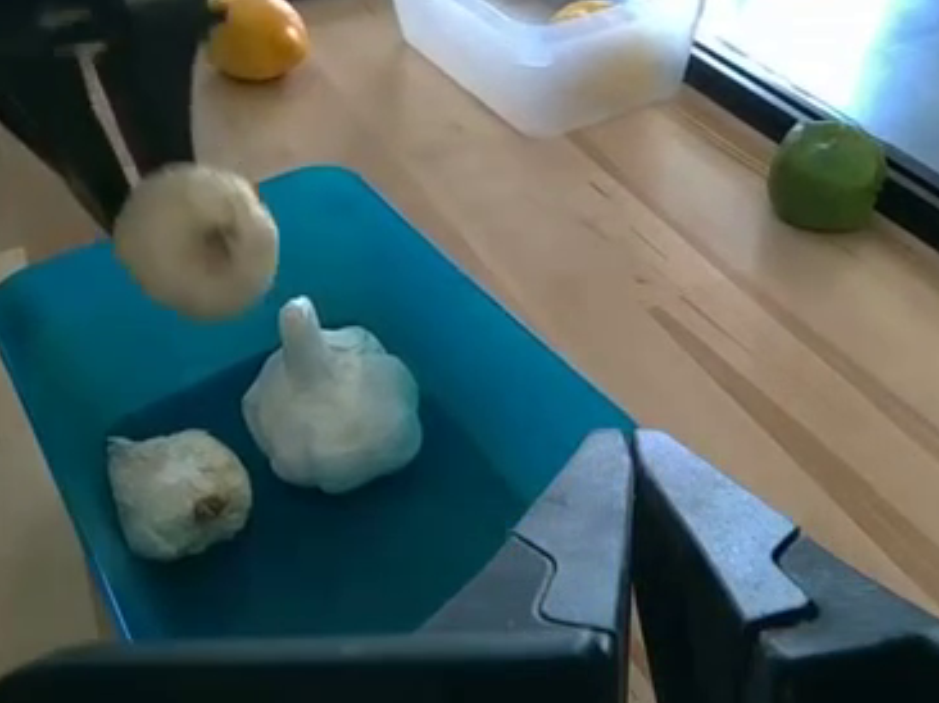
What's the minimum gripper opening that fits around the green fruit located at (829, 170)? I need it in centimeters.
4.8cm
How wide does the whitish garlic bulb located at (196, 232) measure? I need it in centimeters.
3.8cm
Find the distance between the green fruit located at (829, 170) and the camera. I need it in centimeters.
37.2cm
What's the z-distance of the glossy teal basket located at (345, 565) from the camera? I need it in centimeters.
25.8cm
